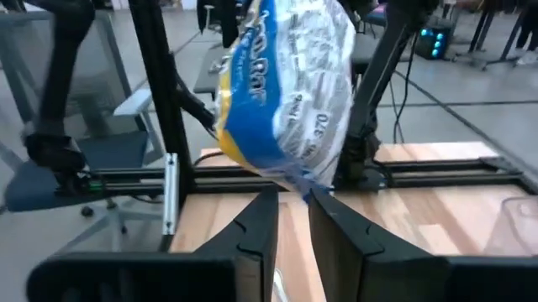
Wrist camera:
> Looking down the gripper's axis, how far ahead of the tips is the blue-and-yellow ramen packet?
2.6 centimeters.
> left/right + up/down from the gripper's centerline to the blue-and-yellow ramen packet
Move the gripper 0.4 centimeters left and 3.4 centimeters up.
